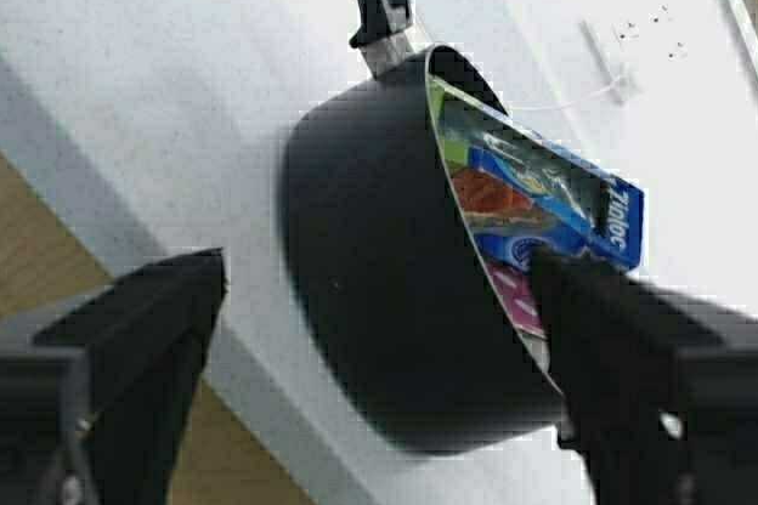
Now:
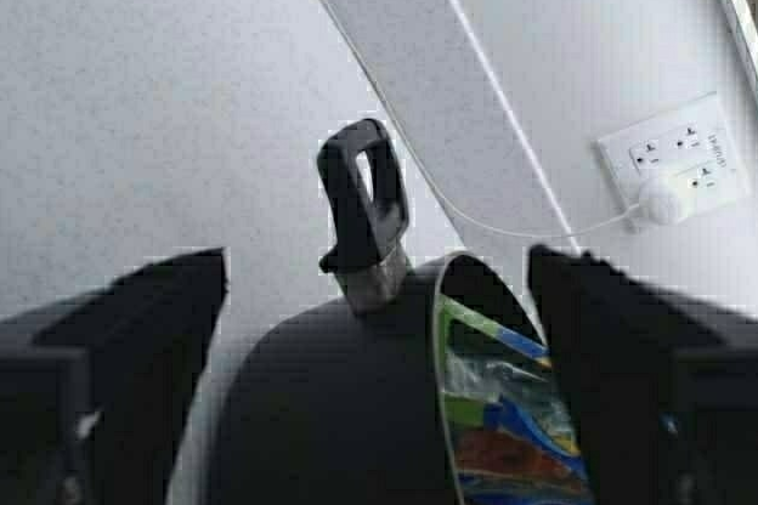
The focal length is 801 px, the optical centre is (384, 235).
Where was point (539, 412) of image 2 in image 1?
[511, 162]
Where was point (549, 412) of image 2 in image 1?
[519, 165]
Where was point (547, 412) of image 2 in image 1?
[517, 164]
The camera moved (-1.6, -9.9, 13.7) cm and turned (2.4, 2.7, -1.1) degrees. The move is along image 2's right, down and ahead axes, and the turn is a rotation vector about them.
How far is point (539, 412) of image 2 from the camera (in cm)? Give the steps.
Match in image 1: (511, 162)
Lens distortion: small
With the camera's turn undone = (511, 162) rotated by (-2.4, -2.7, 1.1) degrees = (473, 198)
Shift in y = 198 − 412 = -214 px
Pixels from centre = 198 − 235 = -37 px
Depth = (focal length × move down − pixels from centre × move ahead) / shift = (801 × (-9.9) − (-37) × 13.7) / (-214) = (-7929.9 − (-506.9)) / (-214) = -7423 / (-214) = 34.7 cm
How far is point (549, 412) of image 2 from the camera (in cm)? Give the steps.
Match in image 1: (519, 165)
Lens distortion: small
With the camera's turn undone = (519, 165) rotated by (-2.4, -2.7, 1.1) degrees = (481, 201)
Shift in y = 201 − 412 = -211 px
Pixels from centre = 201 − 235 = -34 px
Depth = (focal length × move down − pixels from centre × move ahead) / shift = (801 × (-9.9) − (-34) × 13.7) / (-211) = (-7929.9 − (-465.8)) / (-211) = -7464.1 / (-211) = 35.4 cm
